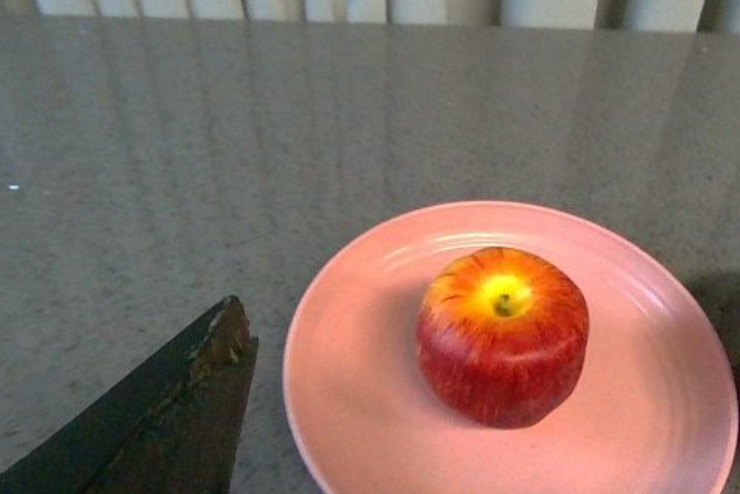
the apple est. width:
6.6 cm
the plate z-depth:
26.1 cm
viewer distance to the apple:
23.1 cm
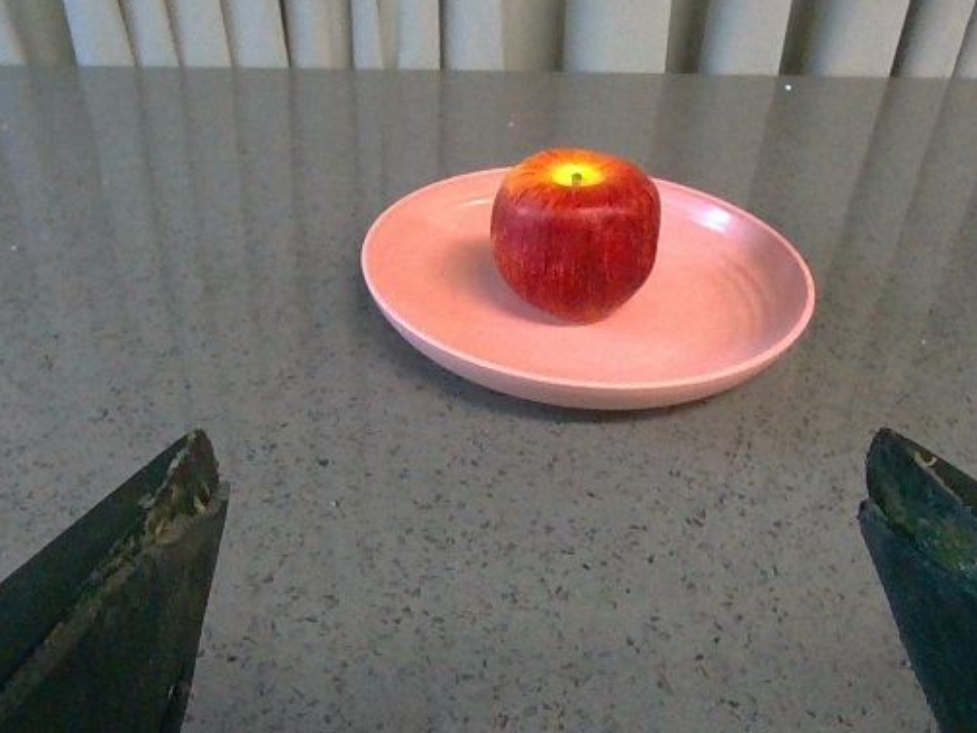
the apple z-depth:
30.0 cm
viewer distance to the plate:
34.0 cm
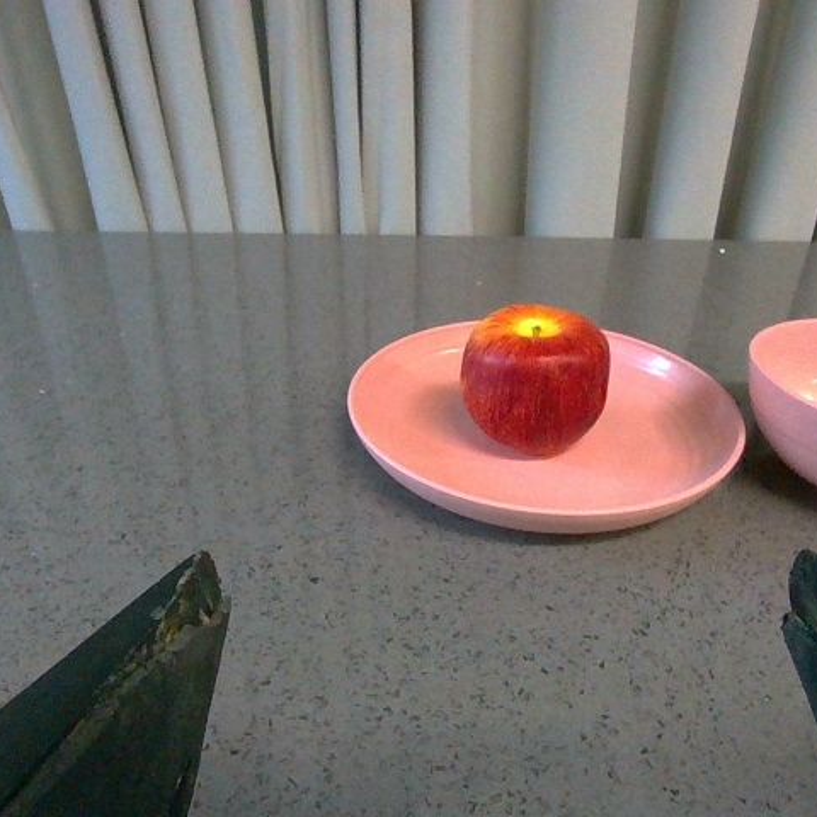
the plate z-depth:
34.9 cm
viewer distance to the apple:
30.0 cm
